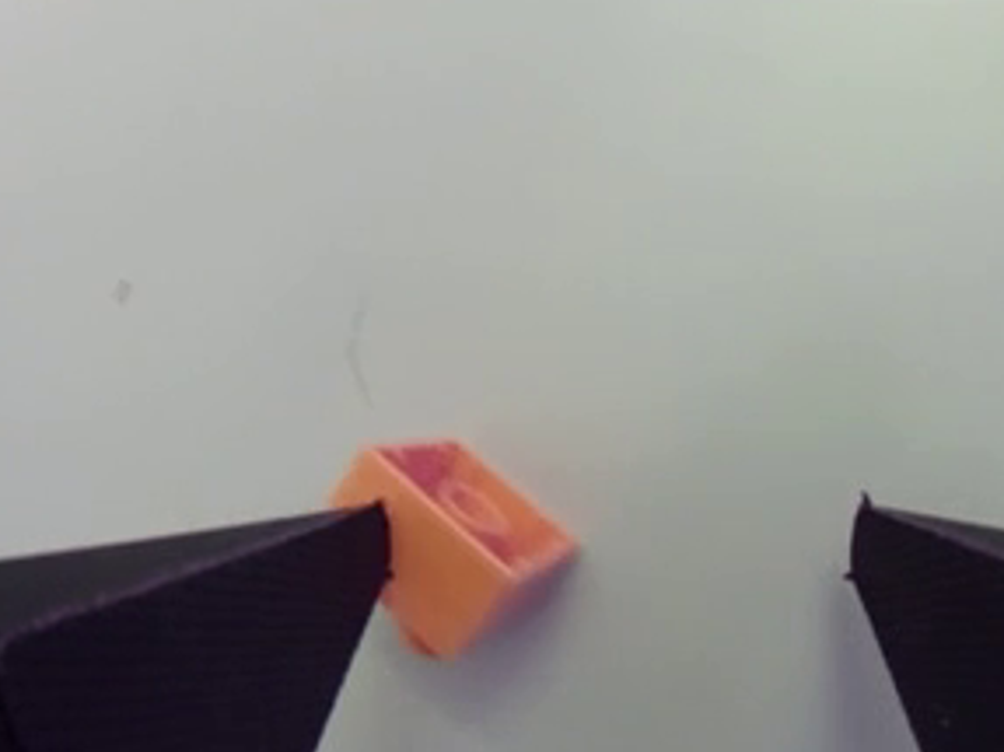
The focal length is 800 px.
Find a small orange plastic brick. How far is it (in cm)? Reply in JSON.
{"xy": [484, 540], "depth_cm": 11.4}
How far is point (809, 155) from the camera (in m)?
0.14
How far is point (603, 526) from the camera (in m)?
0.14
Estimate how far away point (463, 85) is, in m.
0.15
